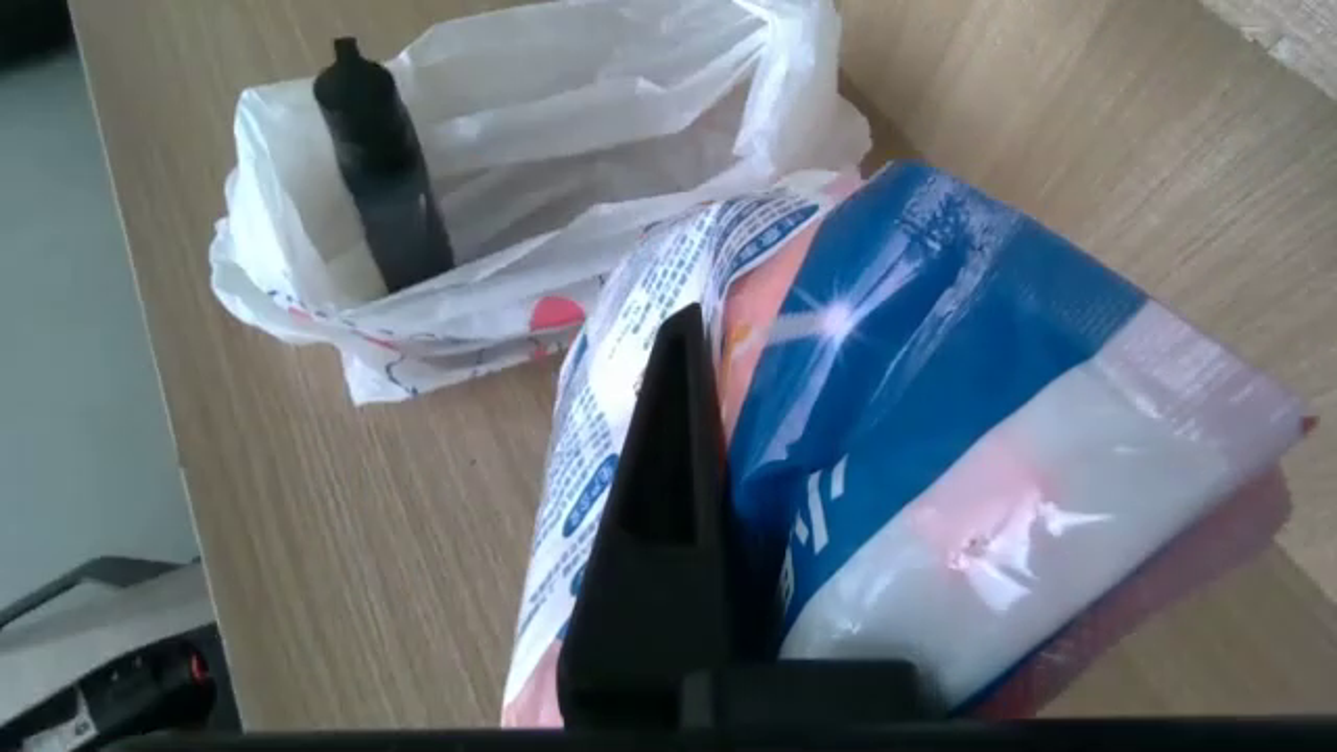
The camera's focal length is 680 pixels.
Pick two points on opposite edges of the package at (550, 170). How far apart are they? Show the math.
True size ~ 34.2 cm
Edge pixels: (214, 275), (834, 83)
Apparent size = sqrt((834 - 214)**2 + (275 - 83)**2) = 649 px
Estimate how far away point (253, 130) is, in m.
0.317
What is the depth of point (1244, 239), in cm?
31.8
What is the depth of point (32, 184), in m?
1.277
